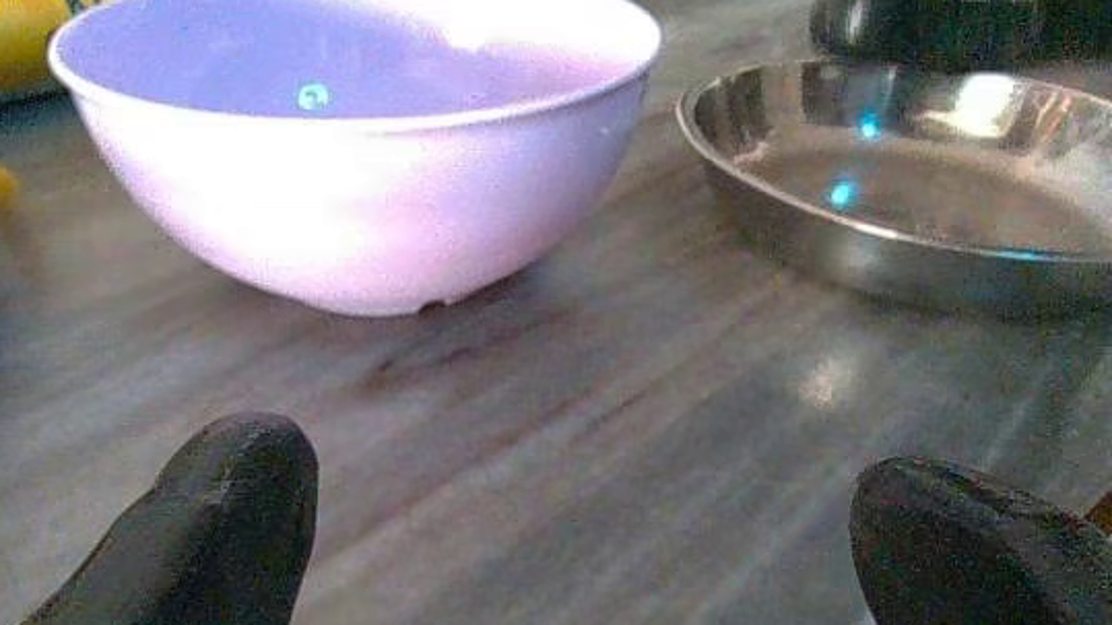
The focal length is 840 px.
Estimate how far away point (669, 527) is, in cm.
16.2
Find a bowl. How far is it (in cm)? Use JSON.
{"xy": [368, 135], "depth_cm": 15.1}
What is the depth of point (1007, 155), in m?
0.28
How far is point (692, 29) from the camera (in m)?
0.44
